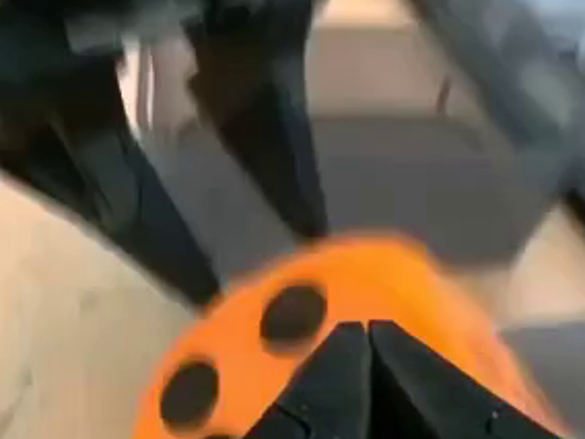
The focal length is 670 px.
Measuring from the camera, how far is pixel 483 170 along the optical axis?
272 mm

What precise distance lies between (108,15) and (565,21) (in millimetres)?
2182

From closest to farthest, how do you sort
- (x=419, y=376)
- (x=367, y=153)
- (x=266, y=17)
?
(x=419, y=376)
(x=266, y=17)
(x=367, y=153)

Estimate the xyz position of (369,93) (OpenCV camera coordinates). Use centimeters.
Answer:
(4.5, -7.2, 38.6)

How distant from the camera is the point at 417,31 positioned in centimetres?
39.1

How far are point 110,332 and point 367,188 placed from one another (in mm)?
126

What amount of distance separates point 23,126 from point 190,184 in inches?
4.87

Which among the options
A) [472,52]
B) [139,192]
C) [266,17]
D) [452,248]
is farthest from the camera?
[472,52]

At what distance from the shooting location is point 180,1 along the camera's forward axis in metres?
0.18

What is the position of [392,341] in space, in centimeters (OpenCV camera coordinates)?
(1.4, 1.7, 9.4)

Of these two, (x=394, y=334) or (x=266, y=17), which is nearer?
(x=394, y=334)

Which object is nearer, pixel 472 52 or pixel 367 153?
pixel 367 153

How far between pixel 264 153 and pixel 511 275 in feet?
0.58

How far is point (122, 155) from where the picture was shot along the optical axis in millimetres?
164

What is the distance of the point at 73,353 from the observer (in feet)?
0.91

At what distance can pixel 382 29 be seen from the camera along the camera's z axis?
0.39 meters

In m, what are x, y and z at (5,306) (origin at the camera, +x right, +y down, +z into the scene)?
(-0.126, 0.038, 0.291)

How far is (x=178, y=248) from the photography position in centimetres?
17.0

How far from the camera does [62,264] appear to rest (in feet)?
1.01

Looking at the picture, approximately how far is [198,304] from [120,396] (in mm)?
115

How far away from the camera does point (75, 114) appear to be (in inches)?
6.23

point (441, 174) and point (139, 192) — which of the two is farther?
point (441, 174)

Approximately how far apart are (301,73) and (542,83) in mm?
182
